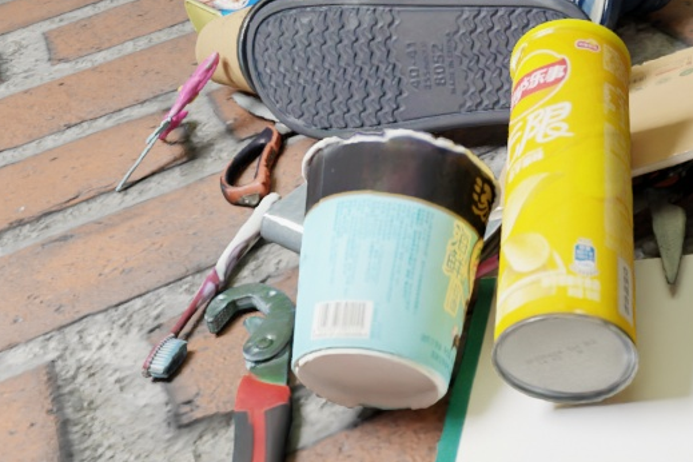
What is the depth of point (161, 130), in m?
0.964
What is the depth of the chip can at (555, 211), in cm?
64.9
